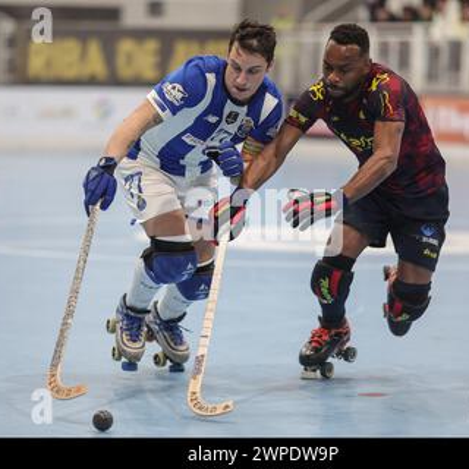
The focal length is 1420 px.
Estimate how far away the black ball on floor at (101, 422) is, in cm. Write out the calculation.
Edge pixels: (102, 409), (102, 432)
True size ~ 8.6 cm
Apparent size = 432 - 409 = 23 px
Depth = focal length * true size / apparent size = 1420 * 8.6 / 23 = 531.0 cm
